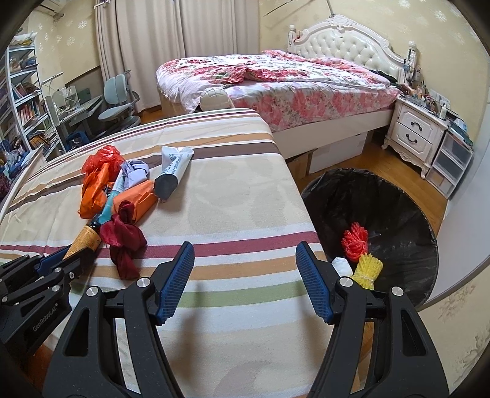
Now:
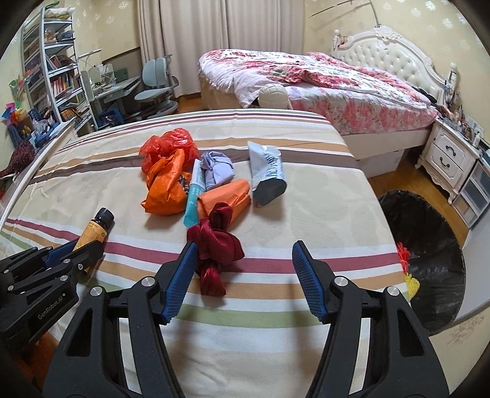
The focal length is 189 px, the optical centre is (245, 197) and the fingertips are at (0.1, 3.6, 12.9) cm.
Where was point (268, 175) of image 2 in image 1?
[162, 173]
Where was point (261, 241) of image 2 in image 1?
[159, 231]
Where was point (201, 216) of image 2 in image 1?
[113, 214]
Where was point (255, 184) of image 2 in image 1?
[154, 182]
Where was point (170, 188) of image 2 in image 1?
[95, 196]
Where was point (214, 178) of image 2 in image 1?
[128, 183]
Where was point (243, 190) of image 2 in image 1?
[147, 189]
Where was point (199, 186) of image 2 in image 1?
[117, 191]
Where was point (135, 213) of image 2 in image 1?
[79, 221]
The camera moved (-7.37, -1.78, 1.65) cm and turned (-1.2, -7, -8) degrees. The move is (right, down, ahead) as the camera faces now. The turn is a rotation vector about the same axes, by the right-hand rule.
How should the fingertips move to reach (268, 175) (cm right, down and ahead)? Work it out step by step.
Same point in image 1: (162, 173)
Lens distortion: too large to triangulate
Depth ≈ 15.8 cm
Right of the camera = (x - centre x) × depth / focal length = (268 - 245) × 15.8 / 189 = 1.9 cm
Down from the camera = (y - centre y) × depth / focal length = (175 - 197) × 15.8 / 189 = -1.8 cm
Offset = (right, down, depth) - fingertips = (1.9, -1.8, 15.8) - (0.1, 3.6, 12.9) = (1.8, -5.4, 2.9) cm
Would the fingertips close on that exact spot? no
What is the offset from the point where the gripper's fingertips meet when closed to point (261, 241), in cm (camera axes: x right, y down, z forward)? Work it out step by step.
Same point in image 1: (159, 231)
Lens distortion: too large to triangulate
Depth ≈ 14.9 cm
Right of the camera = (x - centre x) × depth / focal length = (261 - 245) × 14.9 / 189 = 1.3 cm
Down from the camera = (y - centre y) × depth / focal length = (241 - 197) × 14.9 / 189 = 3.5 cm
Offset = (right, down, depth) - fingertips = (1.3, 3.5, 14.9) - (0.1, 3.6, 12.9) = (1.2, -0.1, 2.0) cm
Would the fingertips close on that exact spot? no
